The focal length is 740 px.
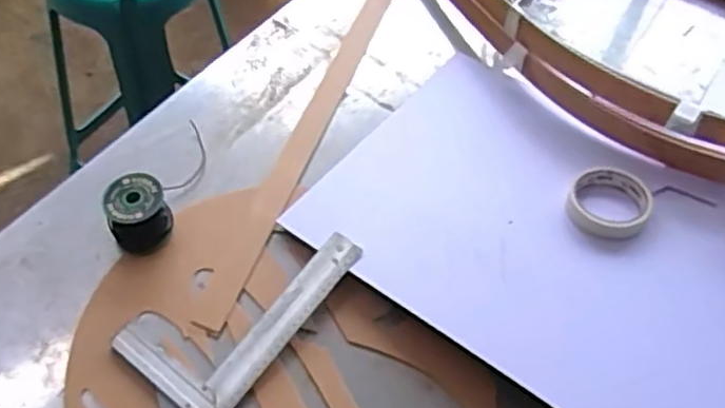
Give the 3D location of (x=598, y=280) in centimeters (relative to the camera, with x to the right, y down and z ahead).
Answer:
(26.9, 8.7, 88.0)

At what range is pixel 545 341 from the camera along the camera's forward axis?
0.879 metres

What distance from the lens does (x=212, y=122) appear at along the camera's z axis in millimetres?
972

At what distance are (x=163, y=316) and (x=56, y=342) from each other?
0.389ft

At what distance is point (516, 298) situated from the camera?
88.9 cm

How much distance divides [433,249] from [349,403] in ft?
0.699

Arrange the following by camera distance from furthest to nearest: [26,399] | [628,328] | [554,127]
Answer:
[554,127] → [628,328] → [26,399]

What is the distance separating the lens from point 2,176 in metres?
1.733

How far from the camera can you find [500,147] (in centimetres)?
94.1

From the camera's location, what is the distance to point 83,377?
770mm

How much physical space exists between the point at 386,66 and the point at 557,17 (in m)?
0.286

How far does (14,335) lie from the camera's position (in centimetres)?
79.0

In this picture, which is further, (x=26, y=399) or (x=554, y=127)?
(x=554, y=127)

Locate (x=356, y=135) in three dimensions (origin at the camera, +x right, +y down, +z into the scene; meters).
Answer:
(-0.008, -0.091, 0.975)

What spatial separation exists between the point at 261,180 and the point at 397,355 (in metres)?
0.273

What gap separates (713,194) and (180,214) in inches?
24.70

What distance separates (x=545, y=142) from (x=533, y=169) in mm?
47

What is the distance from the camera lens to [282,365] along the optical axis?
78.2cm

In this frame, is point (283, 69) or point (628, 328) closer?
point (628, 328)

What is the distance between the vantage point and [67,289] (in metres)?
0.826

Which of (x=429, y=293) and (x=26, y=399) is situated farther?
(x=429, y=293)

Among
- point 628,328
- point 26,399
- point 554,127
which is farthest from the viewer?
point 554,127

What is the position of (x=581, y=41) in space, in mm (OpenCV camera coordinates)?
(326, -244, 1117)
